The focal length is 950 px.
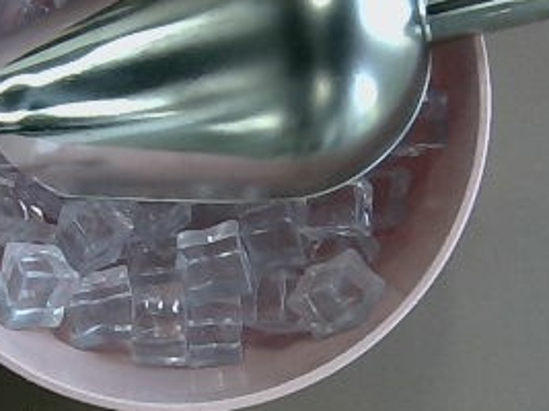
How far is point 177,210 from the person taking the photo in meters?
0.341

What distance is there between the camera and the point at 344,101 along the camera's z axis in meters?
0.300

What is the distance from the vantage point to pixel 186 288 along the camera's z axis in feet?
1.122

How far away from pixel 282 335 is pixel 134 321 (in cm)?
5.4

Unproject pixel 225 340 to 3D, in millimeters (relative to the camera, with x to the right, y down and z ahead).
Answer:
(-18, 49, 344)

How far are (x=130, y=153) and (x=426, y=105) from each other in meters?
0.105

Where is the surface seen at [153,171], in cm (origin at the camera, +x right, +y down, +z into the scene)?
(-4.1, -1.1, 31.9)

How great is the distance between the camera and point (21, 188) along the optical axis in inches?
13.48

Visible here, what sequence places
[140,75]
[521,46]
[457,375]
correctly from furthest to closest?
[521,46] → [457,375] → [140,75]

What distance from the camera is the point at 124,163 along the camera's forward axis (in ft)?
1.041

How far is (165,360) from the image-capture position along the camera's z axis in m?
0.343

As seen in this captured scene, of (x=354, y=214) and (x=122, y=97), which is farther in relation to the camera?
(x=354, y=214)

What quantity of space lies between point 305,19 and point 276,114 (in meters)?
0.029

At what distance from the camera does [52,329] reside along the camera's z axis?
0.338 meters

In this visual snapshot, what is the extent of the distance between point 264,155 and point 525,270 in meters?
0.149

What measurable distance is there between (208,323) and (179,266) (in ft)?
0.077

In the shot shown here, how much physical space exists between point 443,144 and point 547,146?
0.094 m

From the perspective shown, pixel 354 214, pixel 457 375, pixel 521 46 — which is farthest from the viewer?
pixel 521 46

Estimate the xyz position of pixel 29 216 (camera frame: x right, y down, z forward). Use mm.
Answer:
(-88, 4, 341)

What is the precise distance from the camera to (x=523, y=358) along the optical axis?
39.5 cm

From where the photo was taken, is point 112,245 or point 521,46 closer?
point 112,245

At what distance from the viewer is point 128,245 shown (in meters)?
0.342

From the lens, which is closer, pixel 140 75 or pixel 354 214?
pixel 140 75
